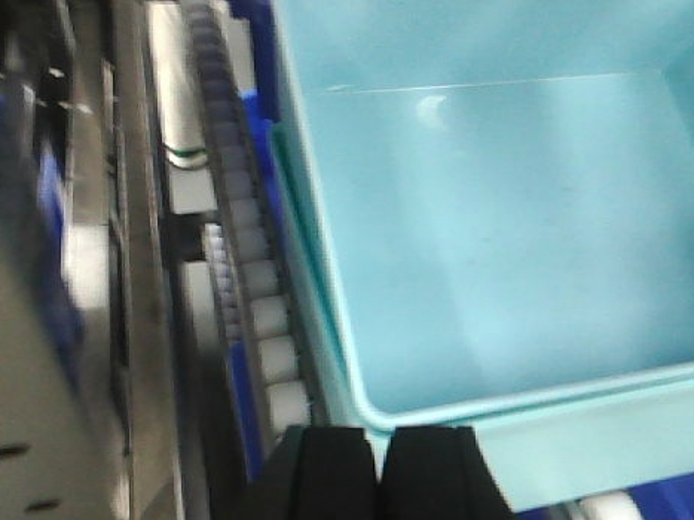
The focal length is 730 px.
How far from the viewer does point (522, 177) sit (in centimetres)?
44.3

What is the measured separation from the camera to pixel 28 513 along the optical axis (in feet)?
0.948

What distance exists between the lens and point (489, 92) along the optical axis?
0.456 m

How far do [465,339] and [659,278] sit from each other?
122mm

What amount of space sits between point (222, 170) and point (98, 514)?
288mm

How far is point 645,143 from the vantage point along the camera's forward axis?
0.451m

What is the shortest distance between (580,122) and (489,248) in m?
0.107

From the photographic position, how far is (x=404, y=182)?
43.5 cm

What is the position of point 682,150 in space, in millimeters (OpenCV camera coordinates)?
(208, -68, 453)

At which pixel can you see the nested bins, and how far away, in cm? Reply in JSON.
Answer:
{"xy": [532, 238], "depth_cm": 42.4}

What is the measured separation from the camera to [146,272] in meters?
0.452

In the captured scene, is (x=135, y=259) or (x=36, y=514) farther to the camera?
(x=135, y=259)

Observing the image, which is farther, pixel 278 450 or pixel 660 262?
pixel 660 262

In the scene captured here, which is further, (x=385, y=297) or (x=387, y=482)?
(x=385, y=297)

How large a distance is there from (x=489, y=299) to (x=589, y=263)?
0.217 feet

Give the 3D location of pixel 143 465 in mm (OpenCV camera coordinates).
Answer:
(-101, 102, 370)

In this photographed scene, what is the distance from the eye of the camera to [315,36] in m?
0.409

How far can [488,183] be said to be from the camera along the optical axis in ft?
1.442
